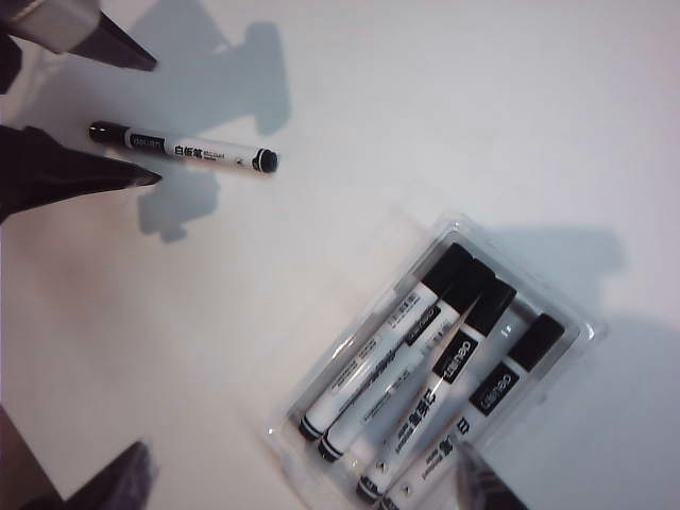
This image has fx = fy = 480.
How far is the boxed markers @ [409, 361] laterally from where the fingertips are?
Answer: 4.2 cm to the right
Say how far the tool tip is from the loose marker @ [182, 150].
Answer: 28.3 cm
The box @ [512, 317] within 10 cm of the fingers' ends?
Answer: No
How far forward along the approach axis does the boxed markers @ [409, 361] sit relative to the gripper's fingertips?
Answer: 14.1 cm
